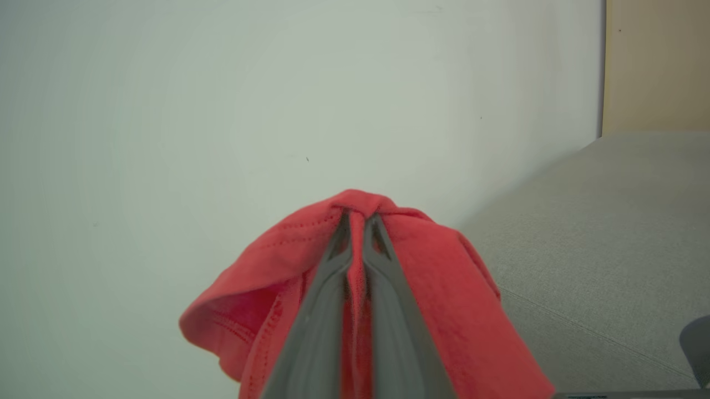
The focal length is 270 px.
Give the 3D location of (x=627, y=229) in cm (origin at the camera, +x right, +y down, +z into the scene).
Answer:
(49.5, 3.4, 46.9)

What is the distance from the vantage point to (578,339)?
0.372 meters

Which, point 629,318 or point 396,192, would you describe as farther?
point 396,192

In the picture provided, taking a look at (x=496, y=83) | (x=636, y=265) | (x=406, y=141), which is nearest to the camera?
(x=636, y=265)

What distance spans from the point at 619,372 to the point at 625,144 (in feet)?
2.770

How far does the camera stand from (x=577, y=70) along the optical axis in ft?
3.434

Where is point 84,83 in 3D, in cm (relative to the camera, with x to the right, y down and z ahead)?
(-38.5, -18.0, 35.1)

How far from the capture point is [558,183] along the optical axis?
71.7cm

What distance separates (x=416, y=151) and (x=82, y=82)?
0.637m

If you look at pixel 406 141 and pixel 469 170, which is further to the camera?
pixel 469 170

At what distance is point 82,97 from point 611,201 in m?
0.973

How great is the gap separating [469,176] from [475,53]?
0.344 m

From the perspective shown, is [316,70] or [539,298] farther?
[316,70]

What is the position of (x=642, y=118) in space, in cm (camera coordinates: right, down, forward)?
(113.2, -36.8, 100.1)

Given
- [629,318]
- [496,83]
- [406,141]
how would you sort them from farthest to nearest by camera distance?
1. [496,83]
2. [406,141]
3. [629,318]

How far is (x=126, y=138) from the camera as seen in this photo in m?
0.389

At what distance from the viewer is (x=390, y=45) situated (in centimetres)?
59.1

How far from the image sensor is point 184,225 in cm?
45.1

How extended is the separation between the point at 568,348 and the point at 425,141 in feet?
1.699

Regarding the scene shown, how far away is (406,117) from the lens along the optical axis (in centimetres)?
65.2

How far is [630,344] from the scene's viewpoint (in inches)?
13.03

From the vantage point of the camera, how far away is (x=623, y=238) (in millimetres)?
453

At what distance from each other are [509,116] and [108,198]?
103.5 centimetres
